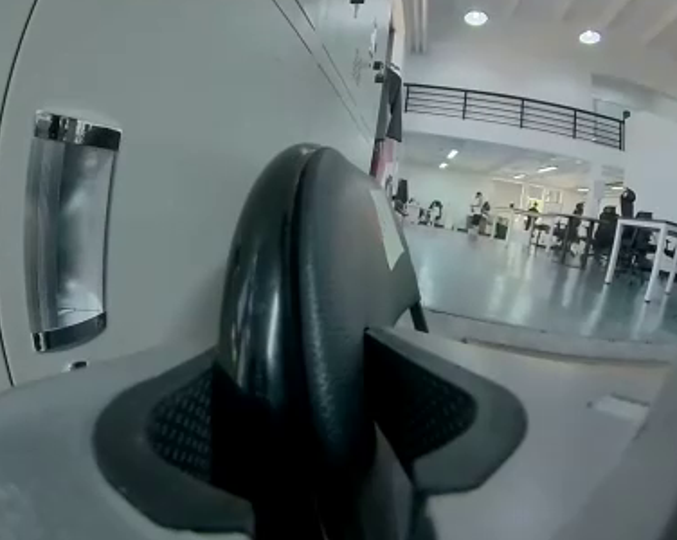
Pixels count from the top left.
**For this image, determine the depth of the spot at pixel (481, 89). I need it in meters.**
~5.77 m.

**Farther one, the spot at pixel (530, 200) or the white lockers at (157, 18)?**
The spot at pixel (530, 200).

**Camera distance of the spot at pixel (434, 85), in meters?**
~6.06 m.

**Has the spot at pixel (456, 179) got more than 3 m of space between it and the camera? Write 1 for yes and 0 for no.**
1

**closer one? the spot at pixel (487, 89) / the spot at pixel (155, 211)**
The spot at pixel (155, 211).

